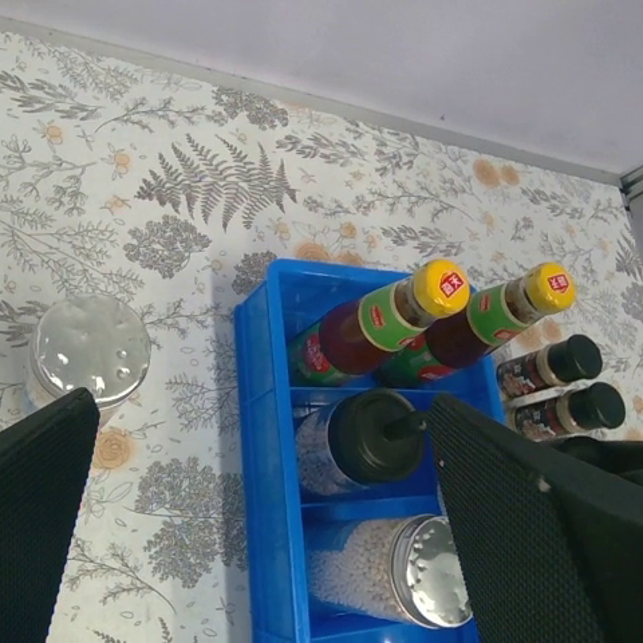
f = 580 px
- gripper opening for the black cap seen at x=594, y=402: 0.046 metres
- farther of the blue tray and the silver-lidded jar seen at x=90, y=347: the blue tray
- the black cap seen at x=594, y=402 camera distance: 0.482 metres
